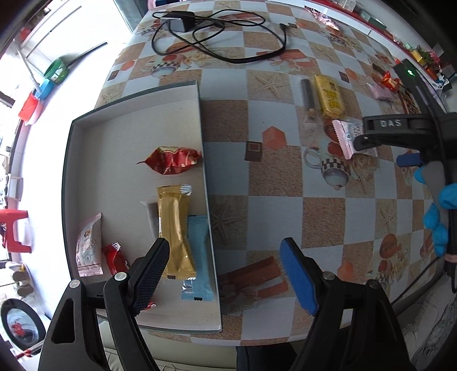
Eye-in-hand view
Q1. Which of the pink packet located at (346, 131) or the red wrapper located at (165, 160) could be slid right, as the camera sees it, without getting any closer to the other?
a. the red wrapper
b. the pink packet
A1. b

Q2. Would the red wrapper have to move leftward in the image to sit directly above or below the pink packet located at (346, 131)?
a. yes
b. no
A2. b

